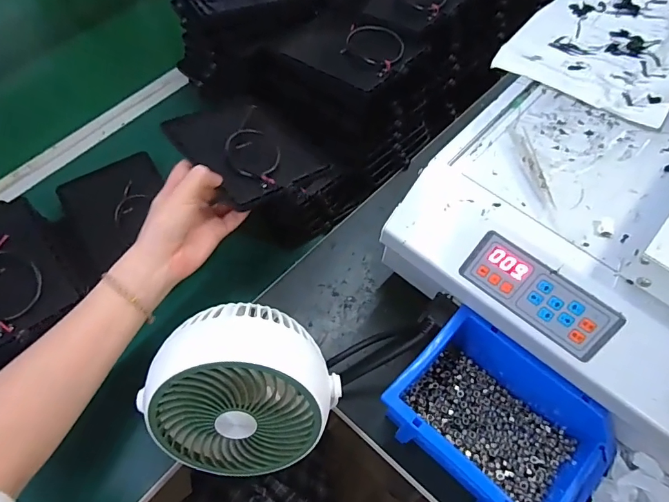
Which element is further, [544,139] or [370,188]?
[370,188]

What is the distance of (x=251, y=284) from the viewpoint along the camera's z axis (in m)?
0.524

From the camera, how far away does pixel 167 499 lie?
587 millimetres

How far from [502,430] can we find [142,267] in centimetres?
36.4

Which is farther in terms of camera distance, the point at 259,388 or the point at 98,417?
the point at 98,417

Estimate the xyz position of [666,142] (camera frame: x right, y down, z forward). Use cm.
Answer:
(29.3, -9.3, 40.3)

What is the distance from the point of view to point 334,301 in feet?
1.565

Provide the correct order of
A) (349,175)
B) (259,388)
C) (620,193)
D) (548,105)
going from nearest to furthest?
(259,388), (620,193), (548,105), (349,175)

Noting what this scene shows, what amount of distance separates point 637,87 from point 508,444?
0.356 meters

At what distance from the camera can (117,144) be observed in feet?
2.059

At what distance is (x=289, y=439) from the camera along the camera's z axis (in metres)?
0.330

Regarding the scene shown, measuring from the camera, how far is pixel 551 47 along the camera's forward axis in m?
0.468

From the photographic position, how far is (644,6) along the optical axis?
1.650 feet

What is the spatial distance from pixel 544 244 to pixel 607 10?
0.328 m

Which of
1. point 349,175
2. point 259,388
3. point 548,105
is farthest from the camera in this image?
point 349,175

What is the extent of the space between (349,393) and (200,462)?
149mm

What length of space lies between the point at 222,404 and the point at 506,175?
0.963ft

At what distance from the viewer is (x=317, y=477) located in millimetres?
686

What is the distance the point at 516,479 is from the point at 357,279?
9.82 inches

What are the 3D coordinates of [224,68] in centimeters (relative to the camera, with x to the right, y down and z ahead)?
(-14.8, -23.9, 59.8)

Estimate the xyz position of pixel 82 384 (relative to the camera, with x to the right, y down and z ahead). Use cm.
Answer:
(-21.0, 11.2, 34.2)

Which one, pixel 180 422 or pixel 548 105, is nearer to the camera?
pixel 180 422

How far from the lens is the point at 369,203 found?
0.554 meters
